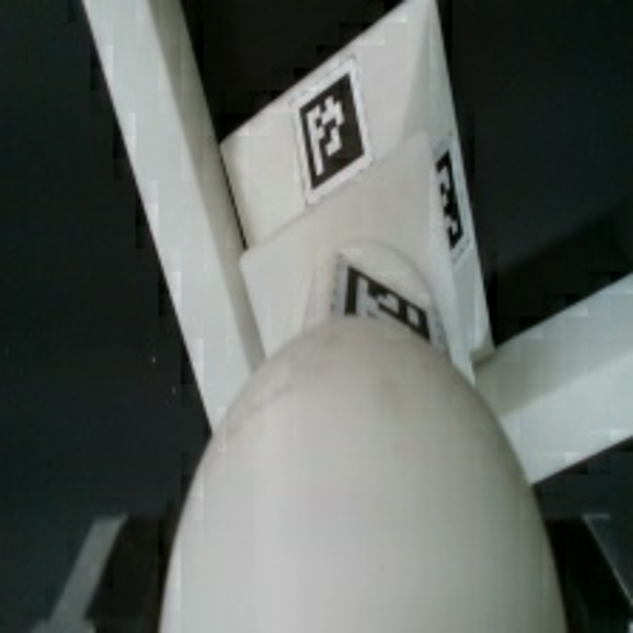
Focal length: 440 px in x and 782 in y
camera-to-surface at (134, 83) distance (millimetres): 150
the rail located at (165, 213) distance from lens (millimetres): 158
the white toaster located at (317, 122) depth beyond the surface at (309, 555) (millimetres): white toaster not visible
